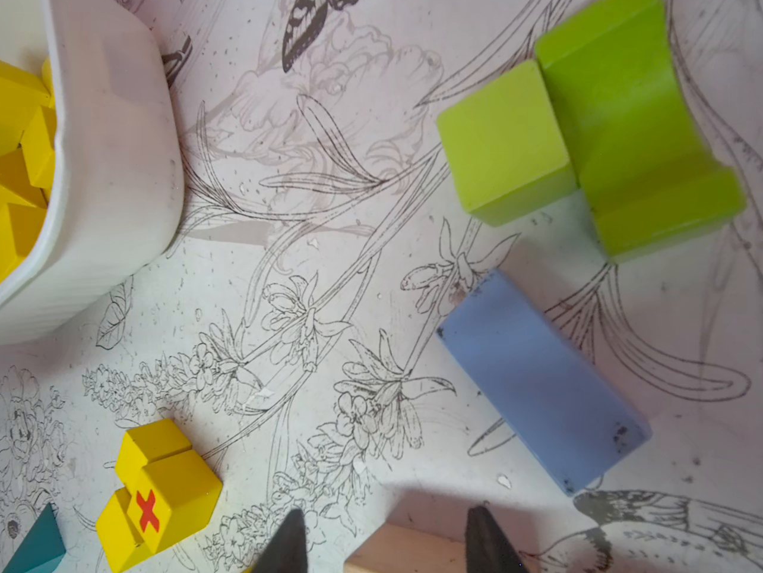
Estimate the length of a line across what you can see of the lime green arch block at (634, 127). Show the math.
Actual size ≈ 5.9 cm
Edges: (585, 8), (681, 239)
Apparent size = √((681 − 585)² + (239 − 8)²) = 250 px
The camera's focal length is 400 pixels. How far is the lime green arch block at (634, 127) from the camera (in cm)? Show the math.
Distance = focal length × actual size ÷ apparent size = 400 × 5.9 ÷ 250 = 9.4 cm
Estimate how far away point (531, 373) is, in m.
0.120
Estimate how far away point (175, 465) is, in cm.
20.5
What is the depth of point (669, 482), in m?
0.116
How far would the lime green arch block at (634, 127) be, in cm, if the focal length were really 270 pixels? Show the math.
Distance = focal length × actual size ÷ apparent size = 270 × 5.9 ÷ 250 = 6.4 cm
